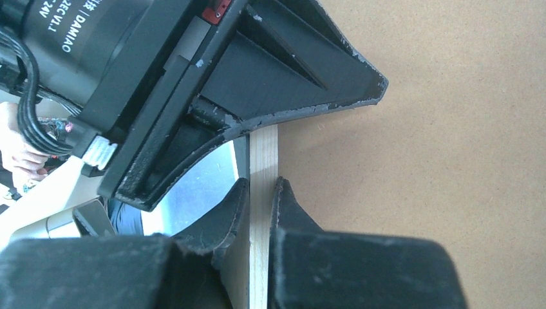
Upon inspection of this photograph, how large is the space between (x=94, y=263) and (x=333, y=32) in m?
0.117

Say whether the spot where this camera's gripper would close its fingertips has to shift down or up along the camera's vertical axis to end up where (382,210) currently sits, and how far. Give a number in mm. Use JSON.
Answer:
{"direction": "down", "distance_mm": 59}

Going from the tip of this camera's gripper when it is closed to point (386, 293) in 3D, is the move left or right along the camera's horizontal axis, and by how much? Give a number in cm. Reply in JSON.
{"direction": "right", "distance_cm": 1.8}

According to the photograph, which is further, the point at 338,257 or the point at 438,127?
the point at 438,127

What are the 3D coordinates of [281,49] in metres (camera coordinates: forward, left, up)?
(0.109, -0.005, 0.041)

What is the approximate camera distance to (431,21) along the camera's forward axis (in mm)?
321

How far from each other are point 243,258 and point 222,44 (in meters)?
0.083

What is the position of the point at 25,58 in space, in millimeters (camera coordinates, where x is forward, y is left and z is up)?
(98, 88, 34)

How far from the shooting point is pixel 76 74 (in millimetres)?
97

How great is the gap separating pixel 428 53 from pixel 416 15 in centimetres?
5.0

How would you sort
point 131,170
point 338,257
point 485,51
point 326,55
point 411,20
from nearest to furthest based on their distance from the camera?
1. point 338,257
2. point 131,170
3. point 326,55
4. point 485,51
5. point 411,20

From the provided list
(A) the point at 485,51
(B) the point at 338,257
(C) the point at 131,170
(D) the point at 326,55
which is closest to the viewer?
(B) the point at 338,257

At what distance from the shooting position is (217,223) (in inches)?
3.38

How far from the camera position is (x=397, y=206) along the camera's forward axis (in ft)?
1.166

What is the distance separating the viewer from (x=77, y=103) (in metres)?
0.108

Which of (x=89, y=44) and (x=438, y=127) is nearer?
(x=89, y=44)

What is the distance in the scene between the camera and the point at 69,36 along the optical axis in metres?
0.093

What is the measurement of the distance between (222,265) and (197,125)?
0.050 meters

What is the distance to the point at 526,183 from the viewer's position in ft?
0.898

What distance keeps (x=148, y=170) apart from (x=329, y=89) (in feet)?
0.271

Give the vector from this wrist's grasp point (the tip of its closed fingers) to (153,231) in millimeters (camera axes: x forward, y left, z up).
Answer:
(651, 334, -210)

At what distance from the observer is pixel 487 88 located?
28.9cm

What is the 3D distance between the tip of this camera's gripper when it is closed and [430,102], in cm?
27.6

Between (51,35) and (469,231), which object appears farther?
(469,231)

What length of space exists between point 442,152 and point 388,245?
0.343m

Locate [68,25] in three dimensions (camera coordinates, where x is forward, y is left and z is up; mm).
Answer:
(92, 68, 43)

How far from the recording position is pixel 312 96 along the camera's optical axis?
12.1 centimetres
